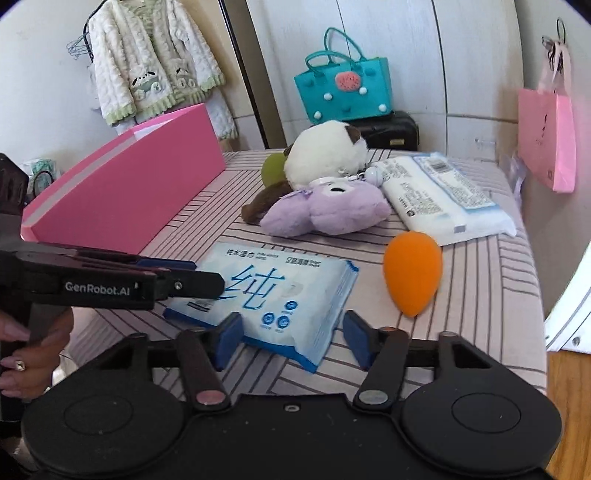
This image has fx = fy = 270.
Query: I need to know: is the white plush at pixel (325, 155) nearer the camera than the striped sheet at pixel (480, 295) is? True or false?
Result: false
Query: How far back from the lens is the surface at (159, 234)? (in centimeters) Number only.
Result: 30.7
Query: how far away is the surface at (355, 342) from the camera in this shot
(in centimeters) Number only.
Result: 11.3
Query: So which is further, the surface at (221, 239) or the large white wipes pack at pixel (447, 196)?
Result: surface at (221, 239)
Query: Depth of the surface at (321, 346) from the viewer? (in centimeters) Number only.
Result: 14.9
